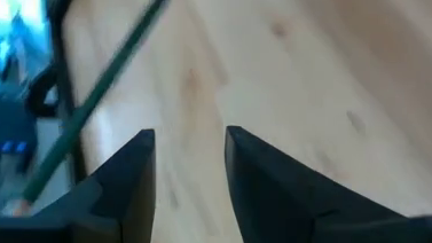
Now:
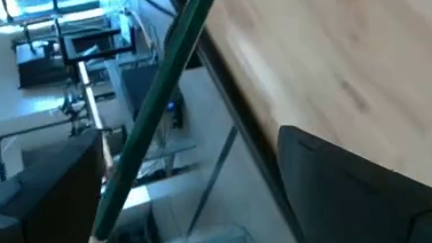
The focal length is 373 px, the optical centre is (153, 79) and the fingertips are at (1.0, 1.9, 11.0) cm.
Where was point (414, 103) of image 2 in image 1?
[211, 213]
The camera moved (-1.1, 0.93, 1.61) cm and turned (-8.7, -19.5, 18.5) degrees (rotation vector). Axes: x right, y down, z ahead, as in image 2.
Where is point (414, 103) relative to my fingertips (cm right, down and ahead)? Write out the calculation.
In image 1: (211, 213)
Lens distortion: small, but there's too little parallax to triangulate reliably
Depth by eye: about 22.9 cm
Right of the camera: about 16.2 cm
Down from the camera: about 1.5 cm
Offset = (right, down, depth) - fingertips = (16.2, 1.5, 22.9) - (1.0, 1.9, 11.0) = (15.2, -0.4, 11.9) cm
Would closing now pinch that exact spot? no
